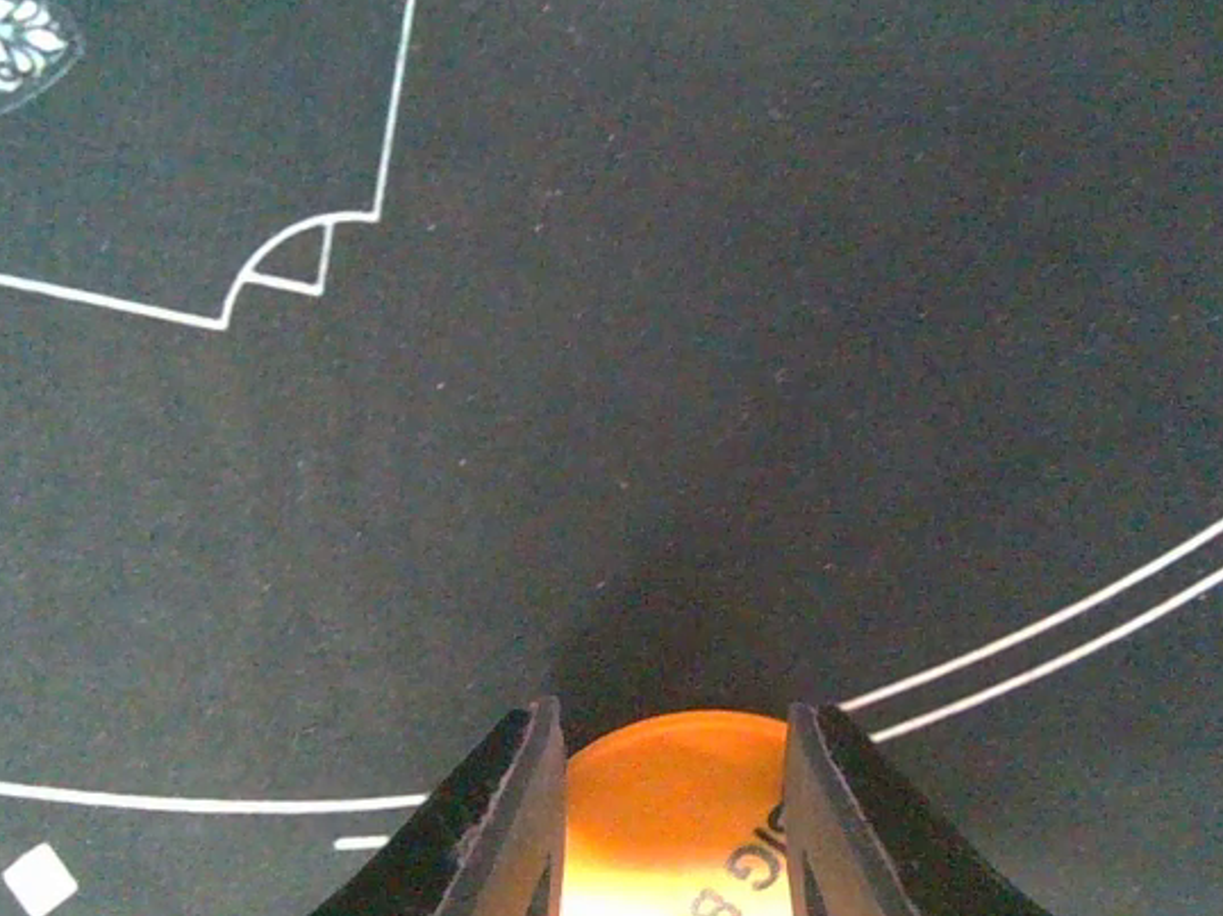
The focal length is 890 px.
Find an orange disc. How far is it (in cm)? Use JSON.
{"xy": [676, 894], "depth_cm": 10.0}
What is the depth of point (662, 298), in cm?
9.2
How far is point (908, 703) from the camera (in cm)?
10.0
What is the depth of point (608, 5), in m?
0.087
